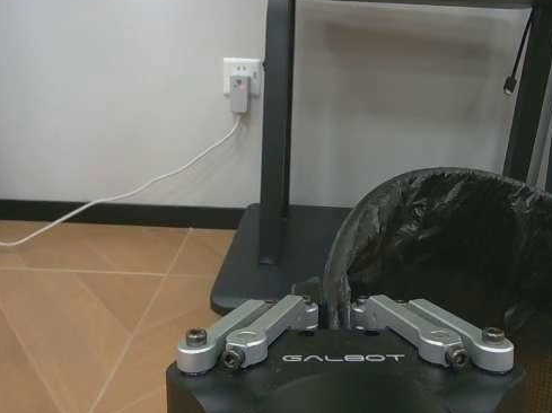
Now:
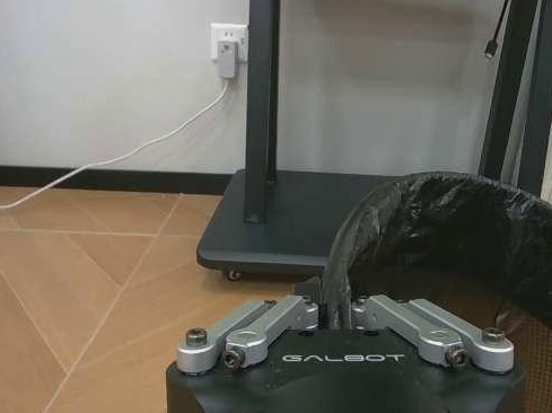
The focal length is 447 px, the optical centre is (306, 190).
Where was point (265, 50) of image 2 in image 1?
[281, 89]
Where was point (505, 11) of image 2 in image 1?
[523, 48]
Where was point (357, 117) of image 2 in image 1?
[371, 152]
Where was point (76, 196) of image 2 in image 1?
[85, 232]
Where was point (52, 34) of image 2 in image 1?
[64, 69]
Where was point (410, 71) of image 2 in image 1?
[425, 105]
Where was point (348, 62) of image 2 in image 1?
[362, 96]
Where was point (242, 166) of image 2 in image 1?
[255, 201]
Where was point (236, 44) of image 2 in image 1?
[249, 79]
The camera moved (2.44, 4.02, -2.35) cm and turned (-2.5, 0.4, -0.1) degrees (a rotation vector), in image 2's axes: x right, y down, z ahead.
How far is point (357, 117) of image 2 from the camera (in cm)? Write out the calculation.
In image 1: (371, 152)
Lens distortion: small
With the camera's turn undone = (371, 152) rotated by (2.5, -0.4, 0.1) degrees = (368, 132)
Shift in y = 132 - 117 = 15 px
Pixels from centre = 132 - 190 = -58 px
Depth = (focal length * move down - pixels from centre * move ahead) / shift = (447 * 4.02 - (-58) * (-2.35)) / 15 = (1796.94 - 136.3) / 15 = 1660.64 / 15 = 110.7 cm
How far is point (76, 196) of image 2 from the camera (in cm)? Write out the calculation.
In image 1: (85, 232)
Lens distortion: small
With the camera's turn undone = (85, 232) rotated by (2.5, -0.4, 0.1) degrees = (82, 212)
Shift in y = 212 - 196 = 16 px
Pixels from centre = 212 - 190 = 22 px
Depth = (focal length * move down - pixels from centre * move ahead) / shift = (447 * 4.02 - 22 * (-2.35)) / 16 = (1796.94 - (-51.7)) / 16 = 1848.64 / 16 = 115.5 cm
